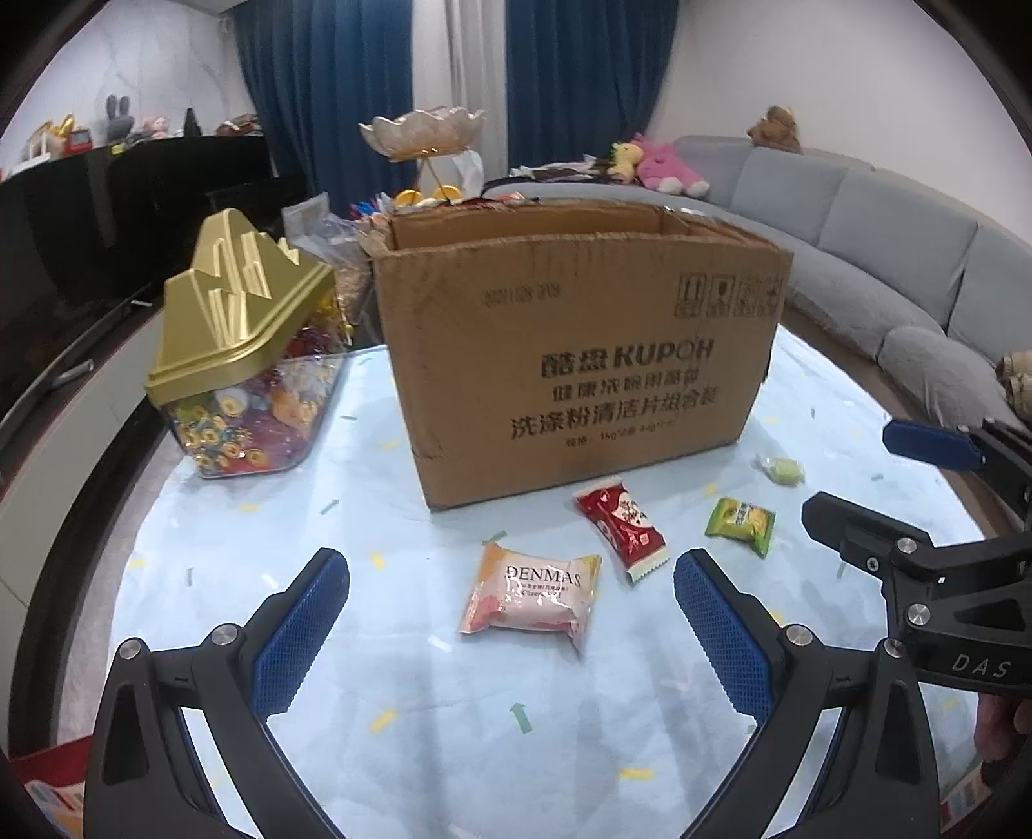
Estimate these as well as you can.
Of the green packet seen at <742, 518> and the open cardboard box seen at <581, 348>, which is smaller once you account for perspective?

The green packet.

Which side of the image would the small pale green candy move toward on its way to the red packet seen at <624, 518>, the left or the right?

Left.

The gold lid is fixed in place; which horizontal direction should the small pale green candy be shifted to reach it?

Left.

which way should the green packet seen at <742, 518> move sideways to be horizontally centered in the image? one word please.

Left.

